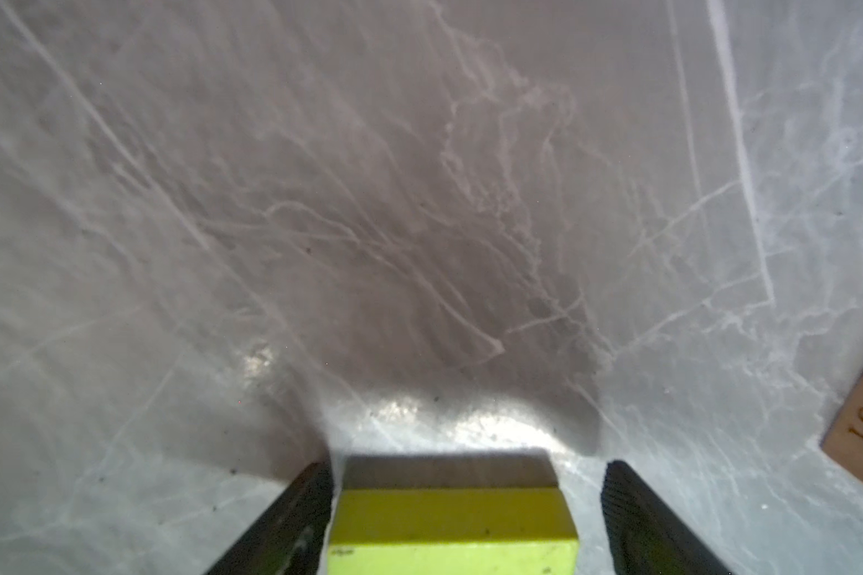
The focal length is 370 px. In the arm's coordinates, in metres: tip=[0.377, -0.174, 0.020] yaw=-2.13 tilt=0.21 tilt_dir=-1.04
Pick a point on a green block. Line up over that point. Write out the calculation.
Green block: pixel (464, 549)
Going straight down, the gripper lands at: (462, 466)
Error right in the image ~ -0.001 m
Error up in the image ~ -0.009 m
Image right, in the arm's axes = (cos(yaw), sin(yaw)) = (cos(-2.13), sin(-2.13)) = (-0.531, -0.848)
Image up, in the arm's axes = (-sin(yaw), cos(yaw)) = (0.848, -0.531)
Move = error right * image right + error up * image up = -0.001 * (-0.531, -0.848) + (-0.009) * (0.848, -0.531) = (-0.007, 0.006) m
Target = tip + move = (0.377, -0.174) + (-0.007, 0.006) = (0.370, -0.168) m
Length of the move = sqrt((-0.007)**2 + 0.006**2) = 0.009 m
Already lined up (within 0.02 m)? 0.009 < 0.02, so yes
